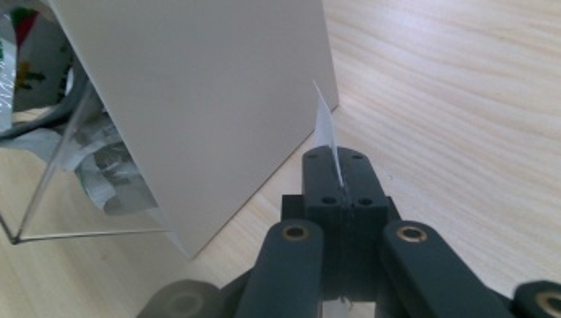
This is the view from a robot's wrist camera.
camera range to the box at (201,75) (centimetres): 13.5
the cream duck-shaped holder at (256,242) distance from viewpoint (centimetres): Not found.
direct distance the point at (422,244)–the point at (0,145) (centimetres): 19.3
